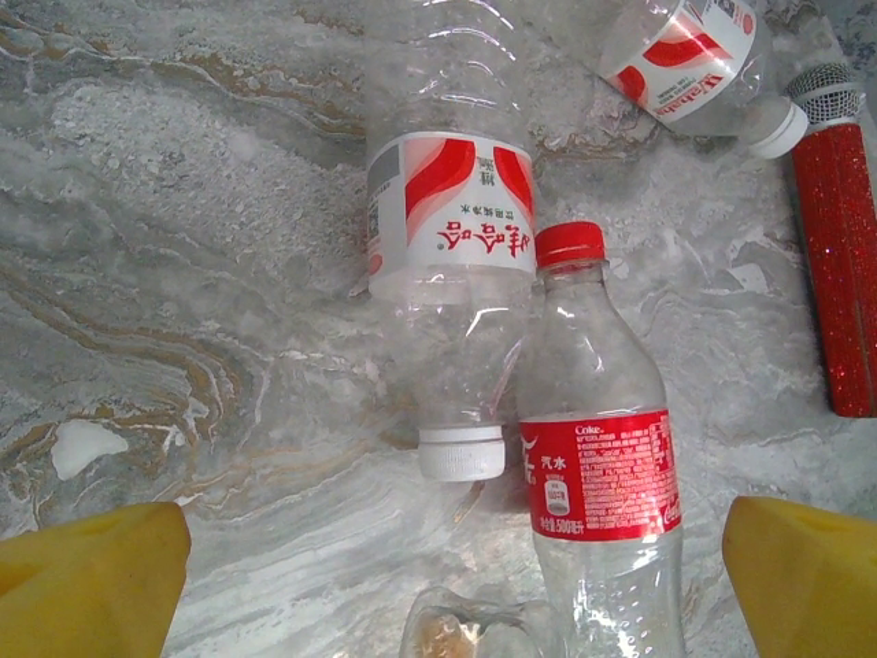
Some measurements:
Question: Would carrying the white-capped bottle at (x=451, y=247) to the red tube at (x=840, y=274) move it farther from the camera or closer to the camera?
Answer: farther

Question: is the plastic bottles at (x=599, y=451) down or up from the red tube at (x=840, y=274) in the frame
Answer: down

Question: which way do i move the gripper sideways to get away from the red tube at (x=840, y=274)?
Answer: left

